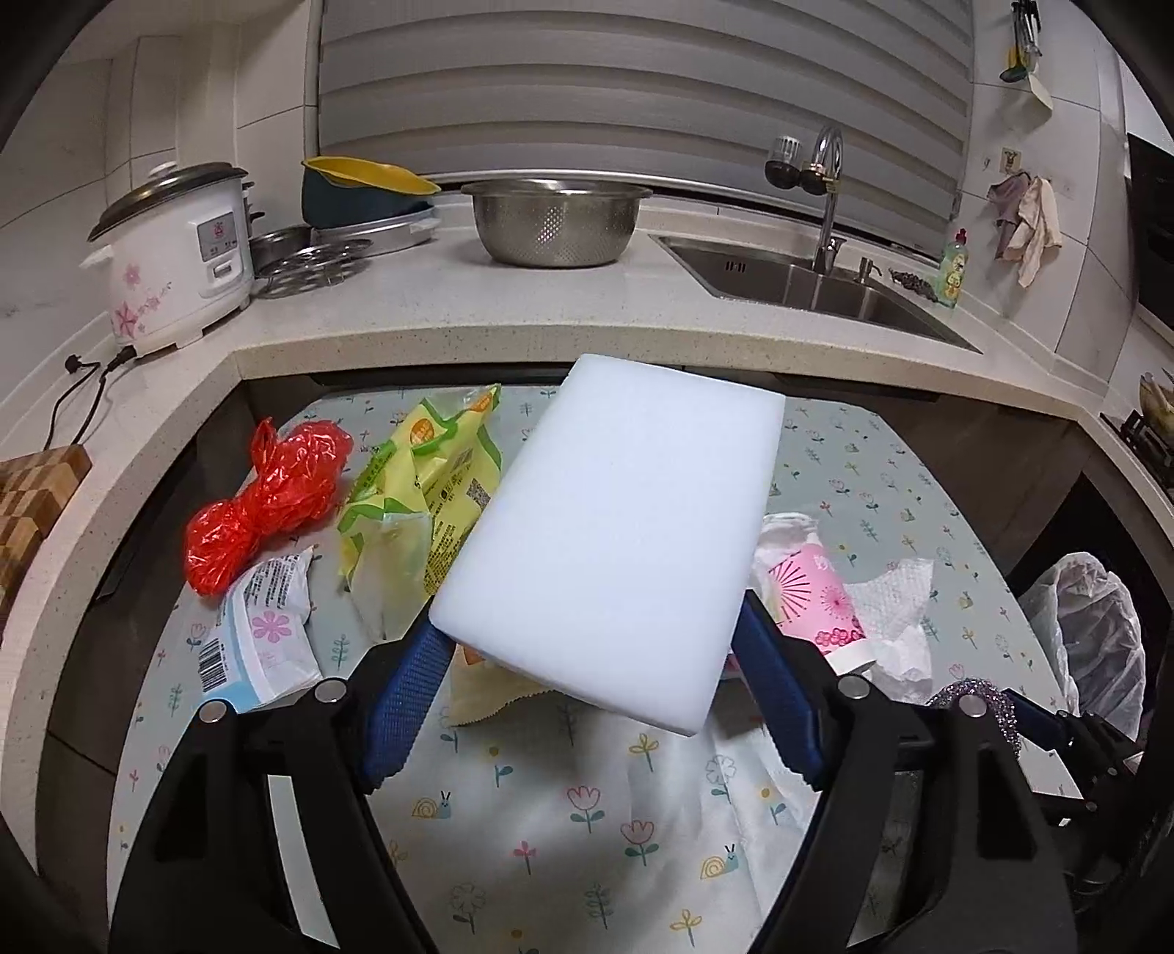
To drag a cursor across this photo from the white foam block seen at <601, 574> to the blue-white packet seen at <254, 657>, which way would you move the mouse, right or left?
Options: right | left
left
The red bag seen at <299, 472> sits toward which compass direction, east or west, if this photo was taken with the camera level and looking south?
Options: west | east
east
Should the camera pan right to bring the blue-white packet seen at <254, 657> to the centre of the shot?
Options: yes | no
no
